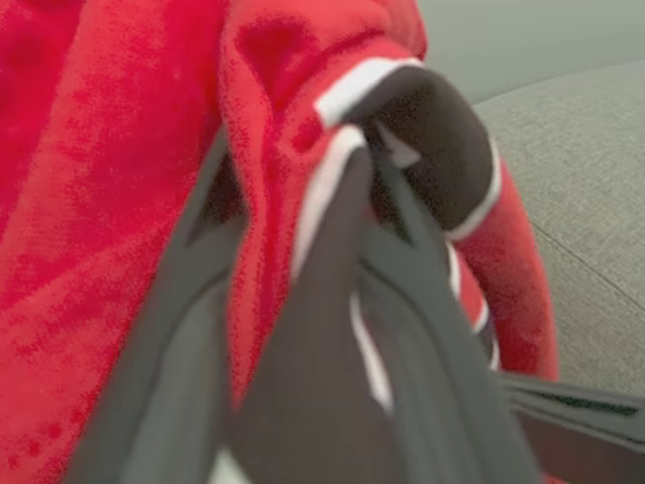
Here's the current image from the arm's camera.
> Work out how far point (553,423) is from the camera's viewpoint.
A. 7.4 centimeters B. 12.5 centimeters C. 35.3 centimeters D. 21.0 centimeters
B
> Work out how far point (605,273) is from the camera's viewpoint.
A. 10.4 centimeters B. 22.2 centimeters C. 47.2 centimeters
C
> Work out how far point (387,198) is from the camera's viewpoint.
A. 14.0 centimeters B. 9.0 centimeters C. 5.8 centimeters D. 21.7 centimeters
B
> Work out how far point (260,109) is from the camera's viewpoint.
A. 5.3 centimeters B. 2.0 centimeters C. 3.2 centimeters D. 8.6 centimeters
D
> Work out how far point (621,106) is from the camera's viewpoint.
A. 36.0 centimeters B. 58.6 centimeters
B
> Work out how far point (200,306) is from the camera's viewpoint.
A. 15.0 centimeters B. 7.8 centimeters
B
